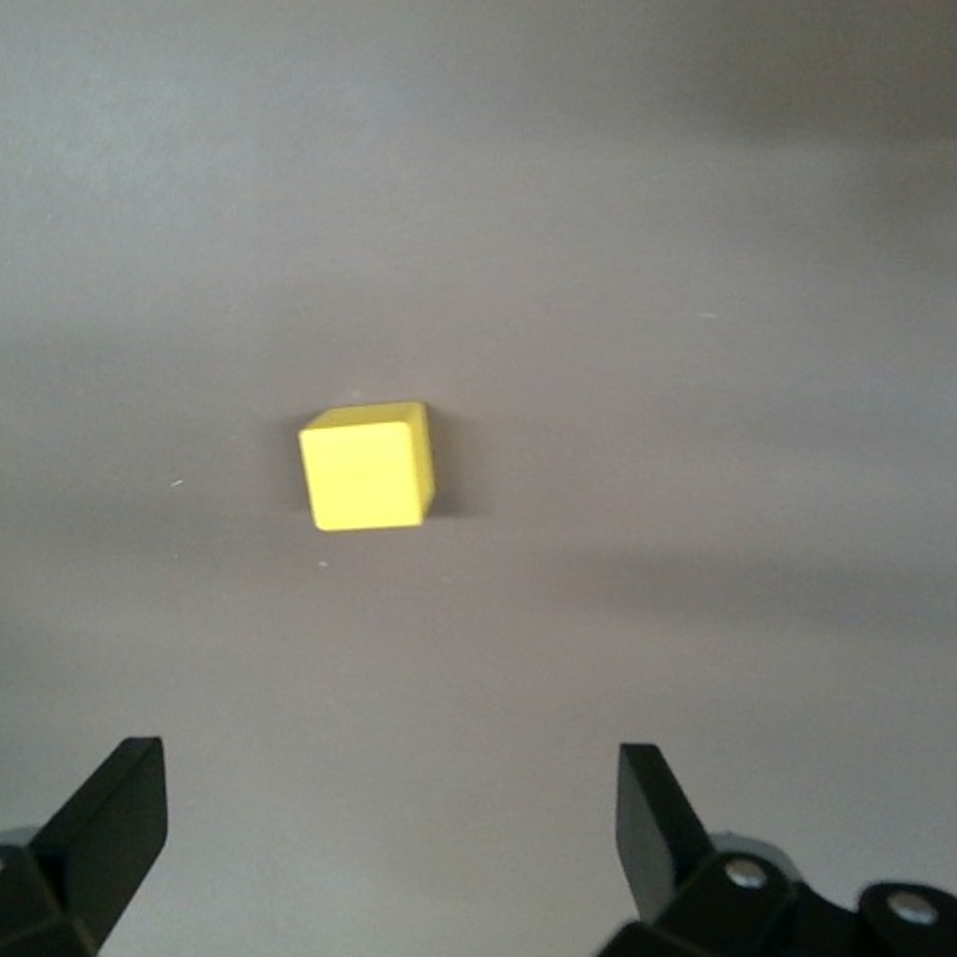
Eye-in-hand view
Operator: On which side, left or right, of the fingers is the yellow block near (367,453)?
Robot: Left
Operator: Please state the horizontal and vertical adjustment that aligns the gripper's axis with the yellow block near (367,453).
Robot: Left by 2.4 cm and up by 5.1 cm
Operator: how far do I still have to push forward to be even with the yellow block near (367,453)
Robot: ~19.2 cm
